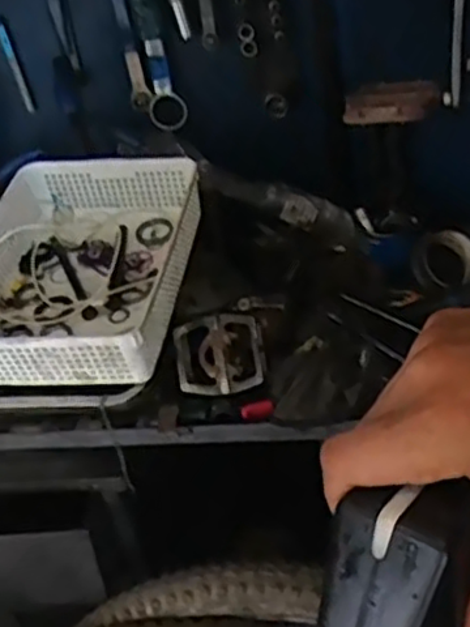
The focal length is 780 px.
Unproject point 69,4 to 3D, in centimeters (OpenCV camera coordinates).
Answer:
(-22.4, -42.2, 107.2)

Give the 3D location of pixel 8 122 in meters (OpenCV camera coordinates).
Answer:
(-0.337, -0.288, 1.192)

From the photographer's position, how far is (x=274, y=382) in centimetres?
92.7

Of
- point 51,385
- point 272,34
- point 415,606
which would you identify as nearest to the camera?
point 415,606

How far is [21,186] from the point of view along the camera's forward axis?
109.0 cm

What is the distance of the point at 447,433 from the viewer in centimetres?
27.8

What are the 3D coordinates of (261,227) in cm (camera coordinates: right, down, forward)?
(4.2, -12.9, 117.2)

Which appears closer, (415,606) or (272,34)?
(415,606)

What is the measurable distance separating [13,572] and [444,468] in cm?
88.5

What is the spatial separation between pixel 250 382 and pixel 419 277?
27.4cm

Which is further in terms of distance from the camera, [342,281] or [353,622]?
[342,281]

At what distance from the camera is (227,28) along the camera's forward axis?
40.76 inches

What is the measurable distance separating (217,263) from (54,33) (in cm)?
41.0

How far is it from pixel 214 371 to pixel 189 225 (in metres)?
0.205

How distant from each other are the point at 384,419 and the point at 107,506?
0.818 metres

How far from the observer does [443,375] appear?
290mm

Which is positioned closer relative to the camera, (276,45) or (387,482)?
(387,482)

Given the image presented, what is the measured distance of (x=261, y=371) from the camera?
0.914 m

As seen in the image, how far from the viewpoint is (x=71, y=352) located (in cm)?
84.1

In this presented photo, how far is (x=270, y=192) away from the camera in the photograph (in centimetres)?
113.1

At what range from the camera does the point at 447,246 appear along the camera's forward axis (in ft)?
3.439

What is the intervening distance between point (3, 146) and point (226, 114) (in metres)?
0.362

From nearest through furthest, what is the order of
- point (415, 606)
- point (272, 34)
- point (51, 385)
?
point (415, 606), point (51, 385), point (272, 34)
